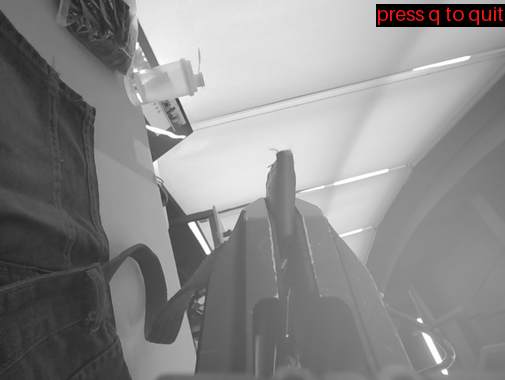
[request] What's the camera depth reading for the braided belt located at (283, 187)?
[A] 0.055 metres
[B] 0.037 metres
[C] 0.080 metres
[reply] [C]
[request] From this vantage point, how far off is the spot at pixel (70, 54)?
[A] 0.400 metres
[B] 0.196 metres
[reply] [A]
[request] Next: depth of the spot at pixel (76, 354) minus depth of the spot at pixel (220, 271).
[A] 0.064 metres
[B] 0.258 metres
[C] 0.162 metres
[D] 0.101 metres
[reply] [C]
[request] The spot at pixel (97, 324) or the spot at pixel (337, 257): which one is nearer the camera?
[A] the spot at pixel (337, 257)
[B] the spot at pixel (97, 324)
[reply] [A]
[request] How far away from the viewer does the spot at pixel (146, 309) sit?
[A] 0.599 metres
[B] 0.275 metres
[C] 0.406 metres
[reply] [C]
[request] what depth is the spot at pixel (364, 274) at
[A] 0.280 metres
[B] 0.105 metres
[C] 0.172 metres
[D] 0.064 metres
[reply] [D]
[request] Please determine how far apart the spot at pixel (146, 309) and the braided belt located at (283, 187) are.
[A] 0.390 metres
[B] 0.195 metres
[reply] [A]
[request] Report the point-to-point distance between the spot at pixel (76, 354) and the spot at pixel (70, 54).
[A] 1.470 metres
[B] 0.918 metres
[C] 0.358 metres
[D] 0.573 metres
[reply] [C]
